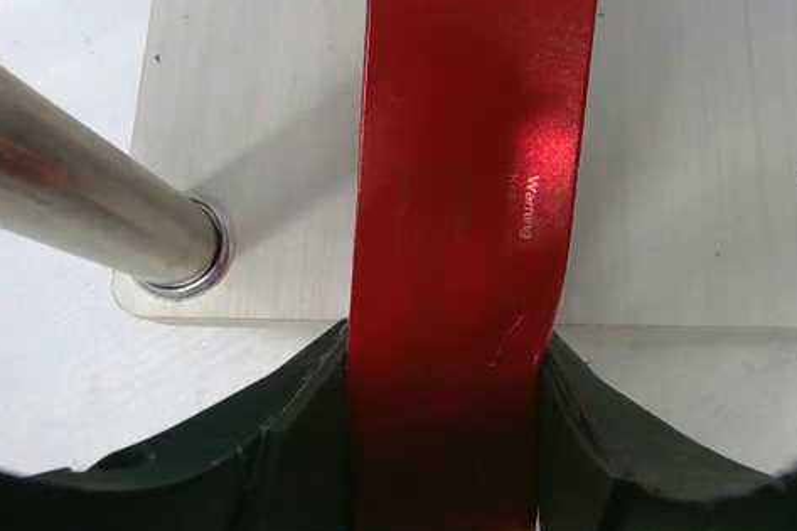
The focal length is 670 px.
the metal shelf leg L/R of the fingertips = left
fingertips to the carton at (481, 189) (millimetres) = 45
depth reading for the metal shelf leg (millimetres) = 120
